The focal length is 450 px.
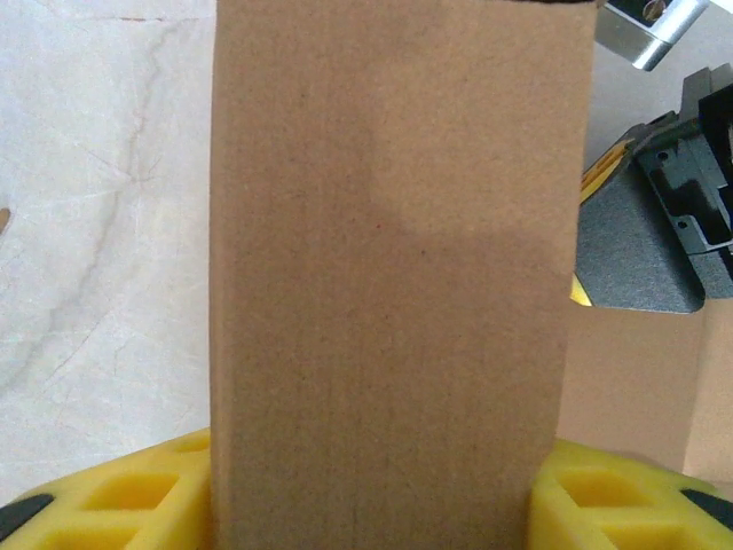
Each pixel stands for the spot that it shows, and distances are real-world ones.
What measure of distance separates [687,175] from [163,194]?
20.1 cm

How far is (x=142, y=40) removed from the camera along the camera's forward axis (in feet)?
0.634

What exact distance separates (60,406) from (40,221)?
0.084 meters

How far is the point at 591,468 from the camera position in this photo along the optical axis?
0.230ft

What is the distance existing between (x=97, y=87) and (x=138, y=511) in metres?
0.194

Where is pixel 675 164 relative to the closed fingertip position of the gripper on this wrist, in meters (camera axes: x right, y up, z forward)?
(0.100, 0.071, 0.049)

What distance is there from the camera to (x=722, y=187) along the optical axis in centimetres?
13.9

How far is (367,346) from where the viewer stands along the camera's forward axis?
0.198ft

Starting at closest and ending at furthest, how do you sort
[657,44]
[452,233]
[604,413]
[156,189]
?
1. [452,233]
2. [657,44]
3. [156,189]
4. [604,413]

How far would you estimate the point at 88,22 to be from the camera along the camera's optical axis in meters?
0.191

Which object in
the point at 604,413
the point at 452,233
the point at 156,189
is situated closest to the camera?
the point at 452,233

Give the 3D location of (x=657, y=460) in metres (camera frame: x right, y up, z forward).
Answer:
(0.156, -0.096, 0.232)

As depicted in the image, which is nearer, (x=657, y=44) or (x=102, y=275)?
(x=657, y=44)

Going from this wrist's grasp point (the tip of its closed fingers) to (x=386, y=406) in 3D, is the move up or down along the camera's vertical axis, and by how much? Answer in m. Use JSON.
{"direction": "up", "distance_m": 0.017}

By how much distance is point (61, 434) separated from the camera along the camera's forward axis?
0.204 m

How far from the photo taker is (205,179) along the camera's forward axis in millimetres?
201

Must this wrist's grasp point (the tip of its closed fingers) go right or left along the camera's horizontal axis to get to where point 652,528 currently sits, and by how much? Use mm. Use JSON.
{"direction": "right", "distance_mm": 37}

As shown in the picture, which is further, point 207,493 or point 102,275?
point 102,275

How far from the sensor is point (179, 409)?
0.208m

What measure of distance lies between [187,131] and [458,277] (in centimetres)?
17.7

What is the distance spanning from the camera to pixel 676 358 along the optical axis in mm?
229

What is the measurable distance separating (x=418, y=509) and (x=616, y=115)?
0.222m

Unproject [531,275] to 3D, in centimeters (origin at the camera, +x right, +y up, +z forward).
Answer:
(2.3, 0.0, 6.1)

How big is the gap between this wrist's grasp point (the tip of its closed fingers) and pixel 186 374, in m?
0.141

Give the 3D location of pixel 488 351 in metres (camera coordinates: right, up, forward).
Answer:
(0.018, -0.010, 0.062)

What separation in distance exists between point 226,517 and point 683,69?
271 millimetres

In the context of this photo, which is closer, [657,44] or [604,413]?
[657,44]
